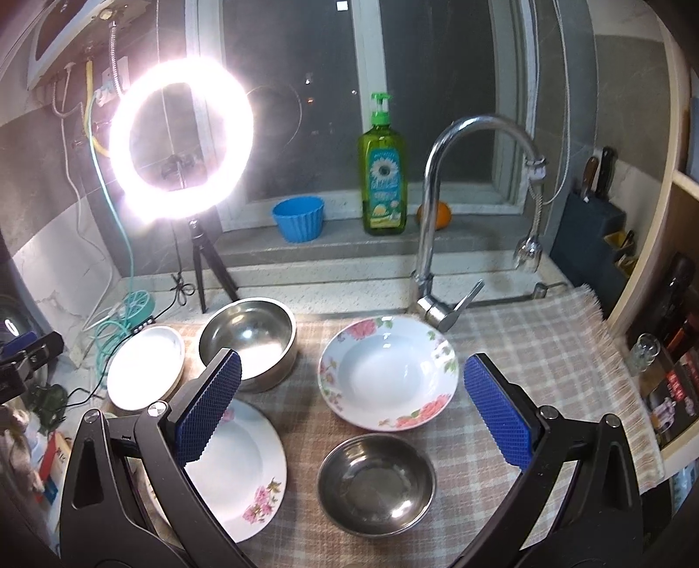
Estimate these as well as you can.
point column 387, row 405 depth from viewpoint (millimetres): 307
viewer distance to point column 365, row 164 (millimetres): 460
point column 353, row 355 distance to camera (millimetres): 366
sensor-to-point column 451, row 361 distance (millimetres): 320
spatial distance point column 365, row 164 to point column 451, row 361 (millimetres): 359
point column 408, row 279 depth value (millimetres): 564
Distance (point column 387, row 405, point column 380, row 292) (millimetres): 265
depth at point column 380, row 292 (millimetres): 539
